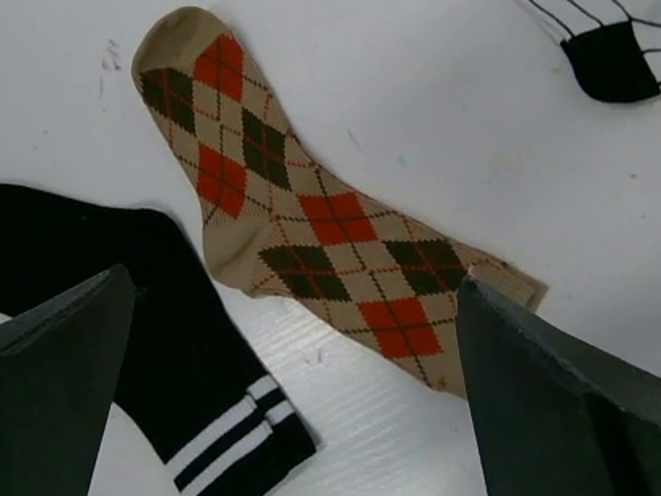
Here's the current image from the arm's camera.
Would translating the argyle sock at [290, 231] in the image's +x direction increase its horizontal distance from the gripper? no
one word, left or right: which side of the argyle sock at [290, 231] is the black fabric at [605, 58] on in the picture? right
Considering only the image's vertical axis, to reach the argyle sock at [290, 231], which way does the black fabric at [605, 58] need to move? down
